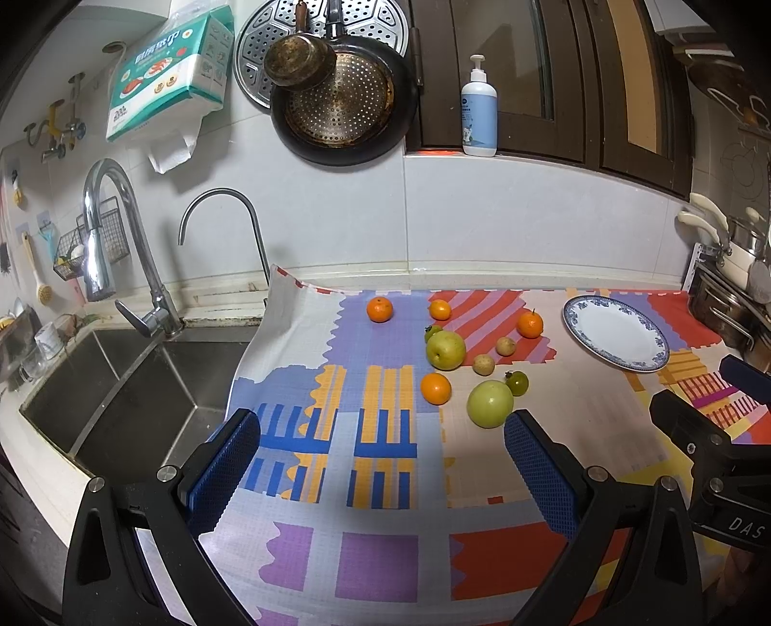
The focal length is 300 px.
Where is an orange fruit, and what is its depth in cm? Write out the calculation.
Location: (434, 385)
Edges: (424, 376), (448, 400)
Size in the image = √((448 - 424)² + (400 - 376)²) = 34 px
True size ≈ 3.7 cm
Distance = focal length · true size / size in the image = 300 · 3.7 / 34 = 32.6 cm
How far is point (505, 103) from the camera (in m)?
0.392
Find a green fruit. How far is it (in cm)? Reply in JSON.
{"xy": [491, 400], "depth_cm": 26.9}
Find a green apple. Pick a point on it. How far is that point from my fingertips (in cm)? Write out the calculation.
Where the fingertips would meet: pixel (381, 404), depth ≈ 13.1 cm
Green apple: pixel (445, 348), depth ≈ 33.9 cm
Ahead = object depth - fingertip depth = 33.9 - 13.1 = 20.8 cm
Right of the fingertips ≈ 7.4 cm
Down from the fingertips ≈ -1.0 cm
Distance = √(ahead² + right² + down²) = √(20.8² + 7.4² + (-1.0)²) = 22.1 cm
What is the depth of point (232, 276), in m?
0.545
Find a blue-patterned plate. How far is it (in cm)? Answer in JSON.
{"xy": [611, 329], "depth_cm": 39.7}
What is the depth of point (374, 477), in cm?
24.6
